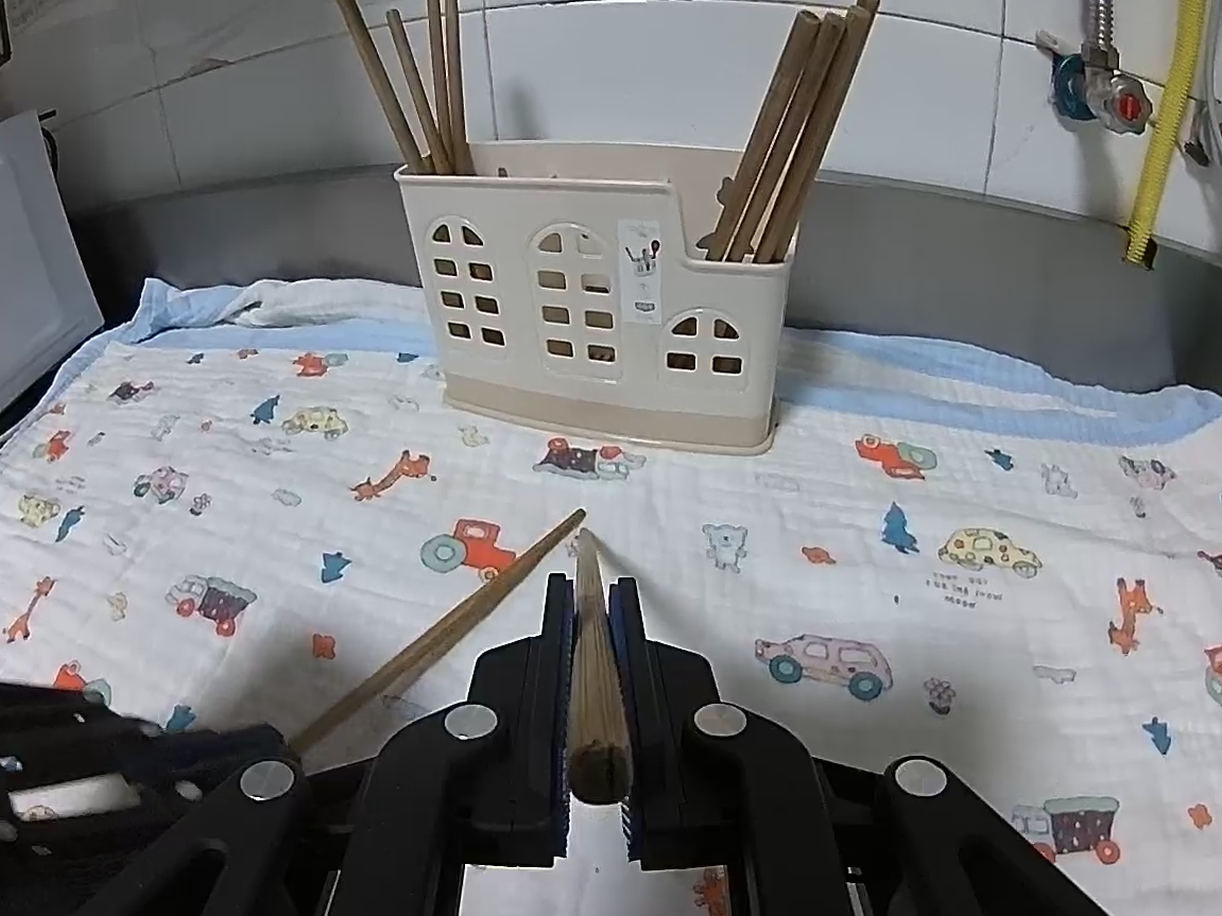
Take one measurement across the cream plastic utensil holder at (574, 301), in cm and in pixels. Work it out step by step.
Actual size ≈ 15.6 cm
Edges: (577, 434), (598, 144)
Apparent size = √((598 - 577)² + (434 - 144)²) = 291 px
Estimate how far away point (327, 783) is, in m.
0.07
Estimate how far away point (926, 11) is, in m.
0.29
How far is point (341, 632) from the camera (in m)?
0.26
